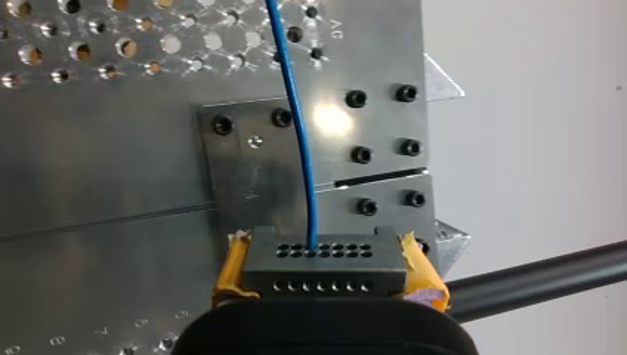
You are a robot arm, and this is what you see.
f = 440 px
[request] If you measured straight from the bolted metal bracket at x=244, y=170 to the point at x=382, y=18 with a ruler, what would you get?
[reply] The straight-line distance between the bolted metal bracket at x=244, y=170 and the point at x=382, y=18 is 10.8 cm.
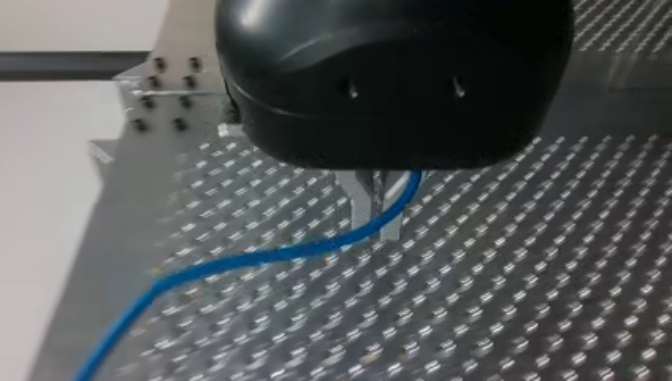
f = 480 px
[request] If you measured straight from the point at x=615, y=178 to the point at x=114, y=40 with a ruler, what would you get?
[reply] The straight-line distance between the point at x=615, y=178 and the point at x=114, y=40 is 51.5 cm.
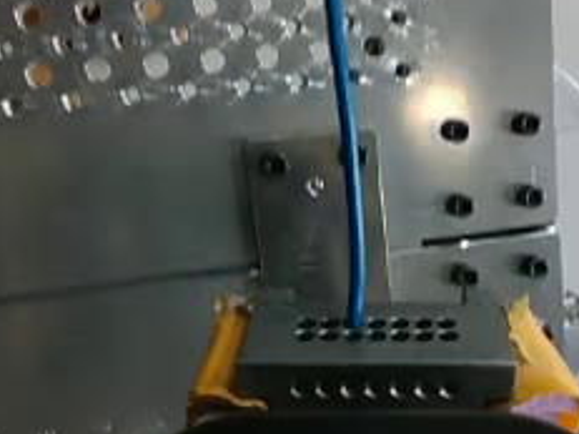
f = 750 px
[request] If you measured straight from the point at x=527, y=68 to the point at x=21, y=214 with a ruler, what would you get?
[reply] The straight-line distance between the point at x=527, y=68 and the point at x=21, y=214 is 19.8 cm.
